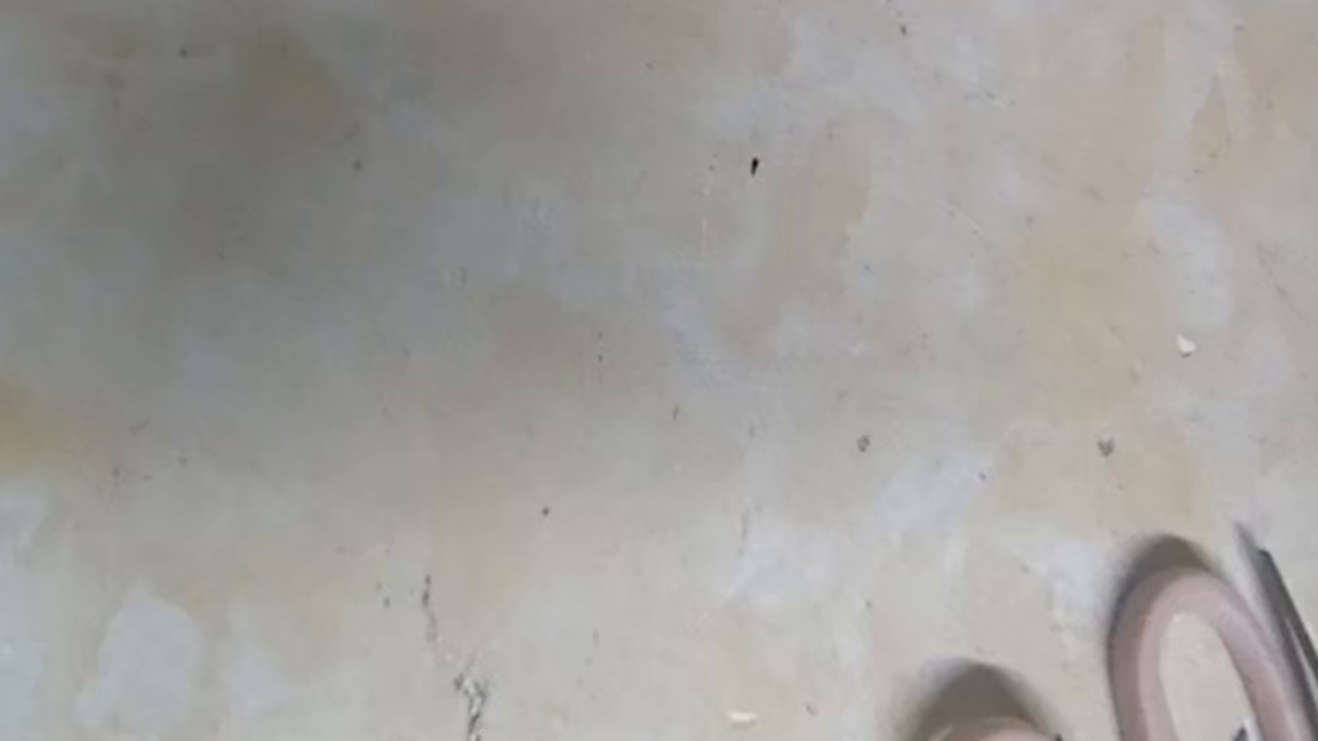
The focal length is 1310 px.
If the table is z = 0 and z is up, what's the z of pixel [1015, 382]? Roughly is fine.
Around 0 cm.
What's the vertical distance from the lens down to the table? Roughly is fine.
Around 19 cm.
